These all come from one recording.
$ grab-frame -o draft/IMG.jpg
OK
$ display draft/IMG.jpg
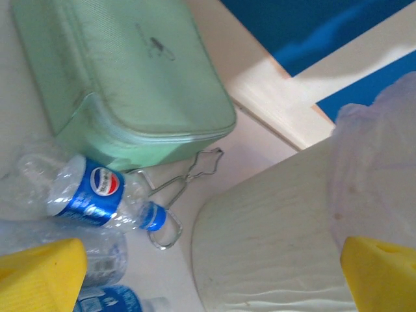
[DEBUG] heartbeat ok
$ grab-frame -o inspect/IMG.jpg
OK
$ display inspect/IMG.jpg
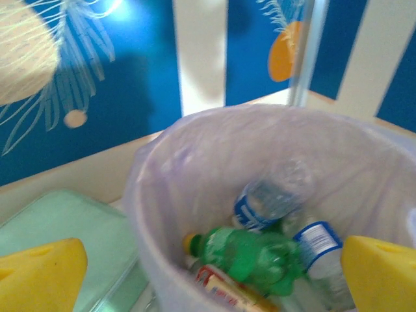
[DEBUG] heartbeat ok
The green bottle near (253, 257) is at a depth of 27 cm.
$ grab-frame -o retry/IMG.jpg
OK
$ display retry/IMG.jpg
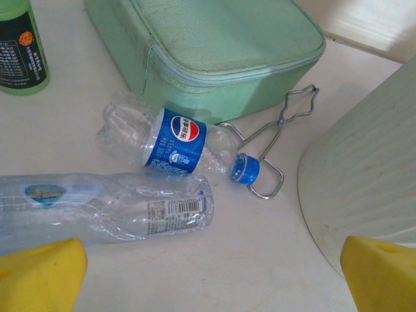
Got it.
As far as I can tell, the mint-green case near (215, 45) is 23 cm from the camera.
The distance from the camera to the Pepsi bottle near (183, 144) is 22 cm.
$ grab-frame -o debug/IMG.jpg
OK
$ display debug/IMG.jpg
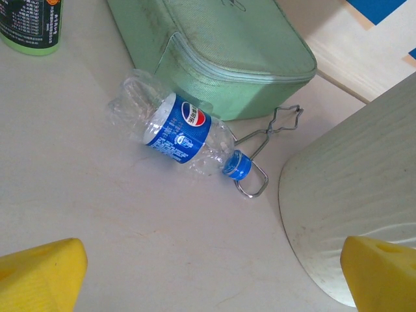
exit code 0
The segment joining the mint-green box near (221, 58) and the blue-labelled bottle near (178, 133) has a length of 8 cm.
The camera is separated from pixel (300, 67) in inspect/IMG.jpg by 75 cm.
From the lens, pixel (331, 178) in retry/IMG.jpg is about 26 cm away.
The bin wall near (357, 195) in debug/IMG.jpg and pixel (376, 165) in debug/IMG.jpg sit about 3 cm from each other.
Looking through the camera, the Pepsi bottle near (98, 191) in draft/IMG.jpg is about 22 cm away.
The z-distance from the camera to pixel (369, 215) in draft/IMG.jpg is 19 cm.
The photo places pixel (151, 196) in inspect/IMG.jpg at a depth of 24 cm.
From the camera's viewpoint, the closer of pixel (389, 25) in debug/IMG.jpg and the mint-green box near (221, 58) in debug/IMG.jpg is the mint-green box near (221, 58) in debug/IMG.jpg.
